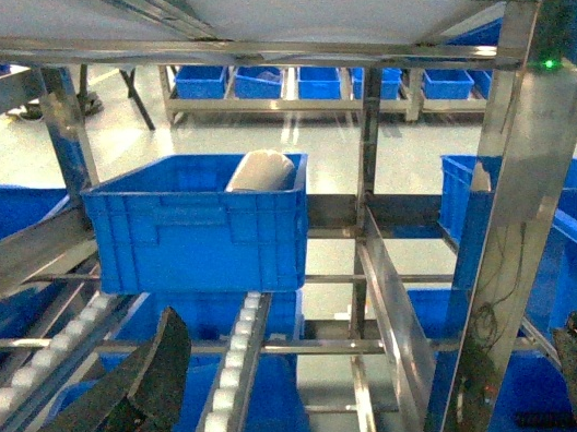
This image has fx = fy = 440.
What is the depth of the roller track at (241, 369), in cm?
55.3
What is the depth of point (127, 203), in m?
0.62
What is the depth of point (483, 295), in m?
0.28
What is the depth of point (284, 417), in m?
0.93
